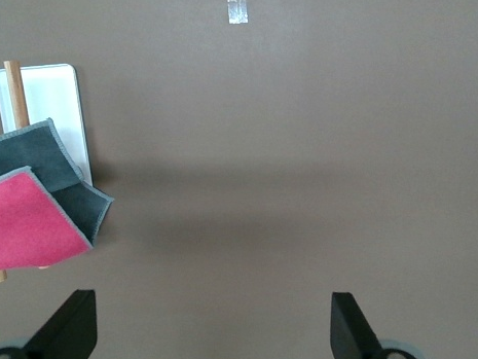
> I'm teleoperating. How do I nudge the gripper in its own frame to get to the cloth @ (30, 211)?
left 21.9 centimetres / down 3.0 centimetres / forward 26.5 centimetres
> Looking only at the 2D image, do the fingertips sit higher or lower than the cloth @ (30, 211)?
lower
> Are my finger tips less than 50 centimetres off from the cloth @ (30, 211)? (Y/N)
Y
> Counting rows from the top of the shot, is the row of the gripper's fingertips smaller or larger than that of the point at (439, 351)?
smaller
